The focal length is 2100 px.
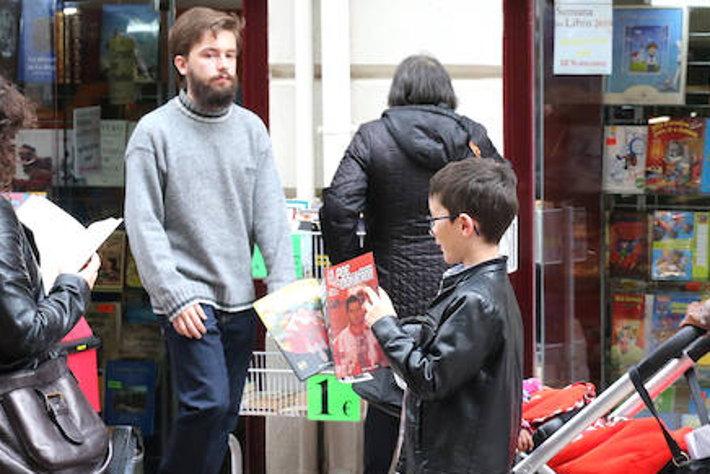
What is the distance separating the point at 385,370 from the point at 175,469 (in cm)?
208

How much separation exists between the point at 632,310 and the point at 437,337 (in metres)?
4.26

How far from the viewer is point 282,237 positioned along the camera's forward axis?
7986 mm

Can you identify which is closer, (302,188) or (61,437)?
(61,437)

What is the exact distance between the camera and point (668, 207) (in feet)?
29.8

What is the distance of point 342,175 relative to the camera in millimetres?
8060

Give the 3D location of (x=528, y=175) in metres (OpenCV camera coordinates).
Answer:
(0.74, -0.26, 8.92)

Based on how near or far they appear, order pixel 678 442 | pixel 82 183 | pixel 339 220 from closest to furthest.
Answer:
pixel 678 442 → pixel 339 220 → pixel 82 183

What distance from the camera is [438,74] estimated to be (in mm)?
8086

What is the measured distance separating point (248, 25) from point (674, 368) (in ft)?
13.6

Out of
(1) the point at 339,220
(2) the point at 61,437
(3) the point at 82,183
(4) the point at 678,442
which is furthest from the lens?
(3) the point at 82,183

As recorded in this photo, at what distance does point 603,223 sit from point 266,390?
1669 mm

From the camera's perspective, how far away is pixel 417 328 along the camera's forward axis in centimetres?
514

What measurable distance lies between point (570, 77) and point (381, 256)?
143cm

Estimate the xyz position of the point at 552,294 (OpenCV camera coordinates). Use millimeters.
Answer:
(858, 247, 9074)

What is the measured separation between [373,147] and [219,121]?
0.60m

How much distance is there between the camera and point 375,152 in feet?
26.4

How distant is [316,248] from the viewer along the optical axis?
8561 mm

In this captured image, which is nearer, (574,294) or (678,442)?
(678,442)

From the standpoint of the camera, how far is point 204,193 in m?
7.88

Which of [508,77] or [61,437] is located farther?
[508,77]

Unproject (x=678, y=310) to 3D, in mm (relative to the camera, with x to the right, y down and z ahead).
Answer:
(1405, 319, 9084)

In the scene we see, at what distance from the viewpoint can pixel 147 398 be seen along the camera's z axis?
10.2m
